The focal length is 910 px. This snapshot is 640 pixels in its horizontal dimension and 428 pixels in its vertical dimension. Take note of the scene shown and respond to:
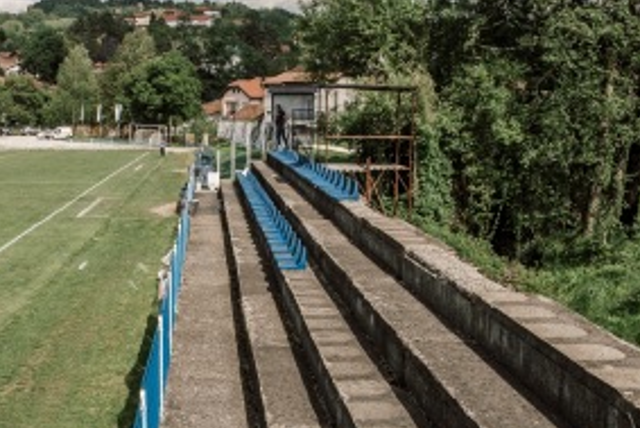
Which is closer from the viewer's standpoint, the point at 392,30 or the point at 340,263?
the point at 340,263

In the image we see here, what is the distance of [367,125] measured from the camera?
88.3ft

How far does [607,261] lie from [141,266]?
1126 centimetres

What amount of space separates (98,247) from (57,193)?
43.7ft

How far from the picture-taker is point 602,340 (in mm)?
7416

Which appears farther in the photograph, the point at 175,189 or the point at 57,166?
the point at 57,166

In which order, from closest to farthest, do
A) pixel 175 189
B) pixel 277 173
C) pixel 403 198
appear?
pixel 403 198 < pixel 277 173 < pixel 175 189

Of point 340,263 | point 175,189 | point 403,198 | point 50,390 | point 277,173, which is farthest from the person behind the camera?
point 175,189

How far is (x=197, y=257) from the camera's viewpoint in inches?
722

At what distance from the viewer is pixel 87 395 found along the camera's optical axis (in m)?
10.6

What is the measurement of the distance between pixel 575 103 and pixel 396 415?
16.6 metres

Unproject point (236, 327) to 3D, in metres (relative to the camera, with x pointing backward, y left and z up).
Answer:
(-12.47, 1.16, -1.57)

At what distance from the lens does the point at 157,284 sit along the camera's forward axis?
17.2 meters

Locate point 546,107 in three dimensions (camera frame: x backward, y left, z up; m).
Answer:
(-22.92, -5.39, 2.51)

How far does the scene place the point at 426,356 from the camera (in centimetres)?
797

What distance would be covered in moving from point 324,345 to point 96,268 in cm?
1060

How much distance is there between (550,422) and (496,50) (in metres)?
19.3

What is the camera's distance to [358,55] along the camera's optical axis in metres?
55.2

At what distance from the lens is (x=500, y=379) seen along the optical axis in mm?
7538

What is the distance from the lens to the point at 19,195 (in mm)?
33145

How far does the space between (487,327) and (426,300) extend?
83.7 inches

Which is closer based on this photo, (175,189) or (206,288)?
(206,288)

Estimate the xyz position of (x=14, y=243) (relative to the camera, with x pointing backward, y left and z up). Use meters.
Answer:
(-21.96, 7.60, -0.71)
